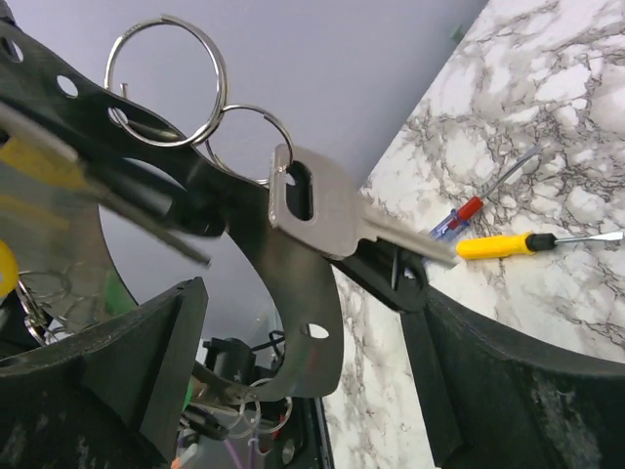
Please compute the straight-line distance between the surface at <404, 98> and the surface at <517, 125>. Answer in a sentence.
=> Going straight from the surface at <404, 98> to the surface at <517, 125> covers 309 mm.
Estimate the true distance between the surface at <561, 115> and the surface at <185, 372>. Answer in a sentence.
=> Taking depth into account, the surface at <561, 115> and the surface at <185, 372> are 394 mm apart.
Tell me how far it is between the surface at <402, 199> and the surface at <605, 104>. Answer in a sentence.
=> The 3D distance between the surface at <402, 199> and the surface at <605, 104> comes to 261 mm.
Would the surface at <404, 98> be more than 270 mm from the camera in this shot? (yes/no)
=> Yes.
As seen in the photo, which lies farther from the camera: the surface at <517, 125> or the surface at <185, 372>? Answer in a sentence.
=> Of the surface at <517, 125> and the surface at <185, 372>, the one sitting further away is the surface at <517, 125>.
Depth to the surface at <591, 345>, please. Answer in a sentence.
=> The range from the camera to the surface at <591, 345> is 254 mm.
